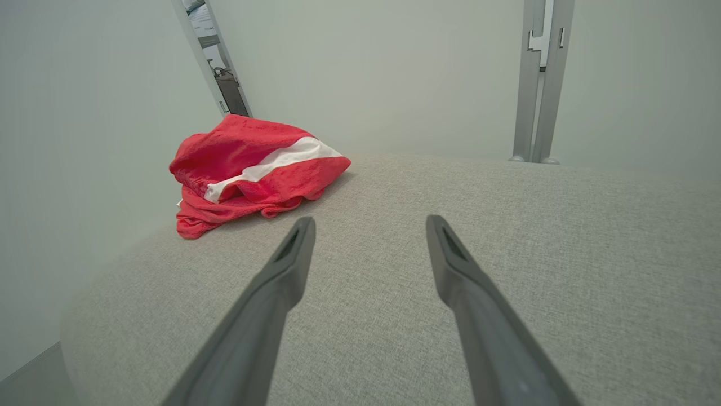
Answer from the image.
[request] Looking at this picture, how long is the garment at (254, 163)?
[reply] 21.4 cm
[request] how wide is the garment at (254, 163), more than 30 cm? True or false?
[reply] false
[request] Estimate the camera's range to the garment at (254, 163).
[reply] 37.1 cm
